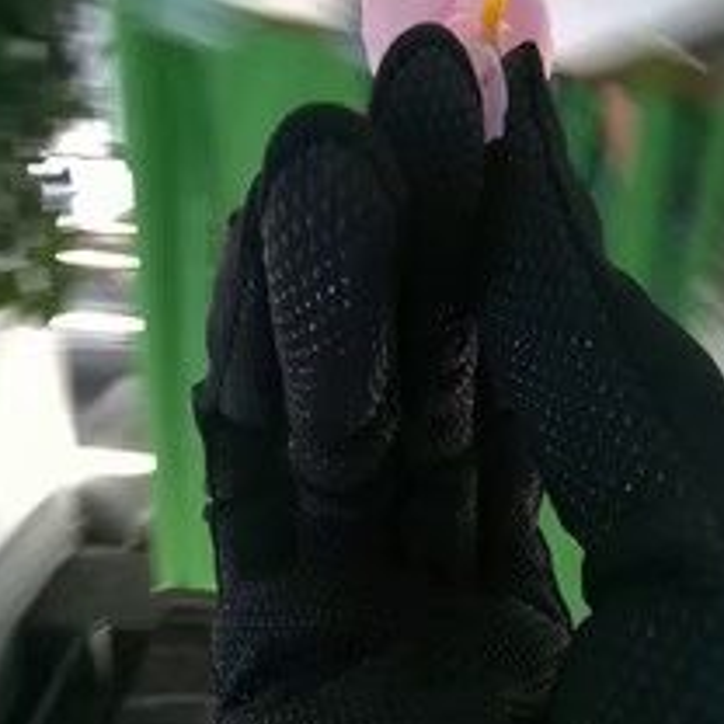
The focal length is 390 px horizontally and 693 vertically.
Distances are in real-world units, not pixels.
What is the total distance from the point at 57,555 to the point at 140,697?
3.656 ft

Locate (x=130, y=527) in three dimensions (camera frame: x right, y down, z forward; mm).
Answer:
(-1566, 630, 2711)

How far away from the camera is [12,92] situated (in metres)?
2.066

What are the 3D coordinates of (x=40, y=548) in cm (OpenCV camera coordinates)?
(-203.9, 66.4, 255.5)

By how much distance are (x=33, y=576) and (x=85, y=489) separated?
0.382 meters

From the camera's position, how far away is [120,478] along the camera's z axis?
8.642 feet

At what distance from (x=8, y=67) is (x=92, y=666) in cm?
183.4

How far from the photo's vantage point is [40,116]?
7.021 feet

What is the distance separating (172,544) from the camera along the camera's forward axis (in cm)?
135.8

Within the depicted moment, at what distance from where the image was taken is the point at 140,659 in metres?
2.176

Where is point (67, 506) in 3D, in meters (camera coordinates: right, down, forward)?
(-1.959, 0.542, 2.678)

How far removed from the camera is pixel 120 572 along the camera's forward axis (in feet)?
8.336

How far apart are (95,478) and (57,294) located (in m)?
0.699

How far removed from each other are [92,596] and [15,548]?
18.53 inches

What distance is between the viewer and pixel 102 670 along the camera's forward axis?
2263 millimetres

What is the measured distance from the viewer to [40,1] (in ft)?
6.640

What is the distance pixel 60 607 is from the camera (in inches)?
94.77
